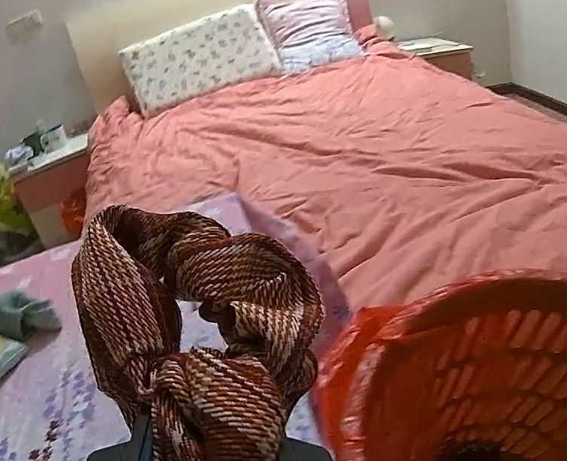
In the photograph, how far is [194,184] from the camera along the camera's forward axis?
1.212 metres

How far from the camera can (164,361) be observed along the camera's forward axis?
0.102 metres

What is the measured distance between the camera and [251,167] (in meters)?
1.256

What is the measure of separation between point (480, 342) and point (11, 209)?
2.348m

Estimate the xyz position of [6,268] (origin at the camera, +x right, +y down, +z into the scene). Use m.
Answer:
(-0.335, 0.038, 0.493)

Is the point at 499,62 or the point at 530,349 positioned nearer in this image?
the point at 530,349

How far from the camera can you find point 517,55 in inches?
105.36

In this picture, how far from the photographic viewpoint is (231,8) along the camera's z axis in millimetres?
2080

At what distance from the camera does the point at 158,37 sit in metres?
1.966

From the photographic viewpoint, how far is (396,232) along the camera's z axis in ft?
2.869

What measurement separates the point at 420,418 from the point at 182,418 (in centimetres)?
33.1

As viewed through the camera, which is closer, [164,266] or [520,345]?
[164,266]

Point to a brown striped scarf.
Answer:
(203, 347)

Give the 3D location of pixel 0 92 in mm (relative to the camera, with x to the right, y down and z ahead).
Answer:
(-1394, -759, 1978)

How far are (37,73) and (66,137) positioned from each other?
0.393 metres

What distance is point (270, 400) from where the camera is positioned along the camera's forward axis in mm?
90

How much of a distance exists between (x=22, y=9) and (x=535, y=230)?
7.529 feet

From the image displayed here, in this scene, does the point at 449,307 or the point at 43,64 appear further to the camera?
the point at 43,64
